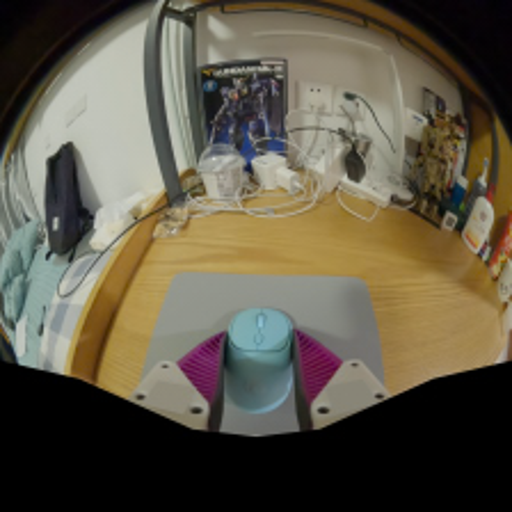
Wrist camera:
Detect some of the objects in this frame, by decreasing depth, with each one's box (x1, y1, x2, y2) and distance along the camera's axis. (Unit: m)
- white power adapter: [251, 153, 286, 190], 0.382 m
- white power adapter: [277, 167, 302, 194], 0.378 m
- white power strip: [341, 174, 391, 208], 0.362 m
- white wall socket: [297, 82, 334, 114], 0.357 m
- white power adapter: [313, 146, 345, 192], 0.347 m
- white wall socket: [331, 87, 366, 121], 0.346 m
- Gundam model box: [199, 57, 288, 171], 0.338 m
- gray mouse pad: [142, 272, 384, 434], 0.216 m

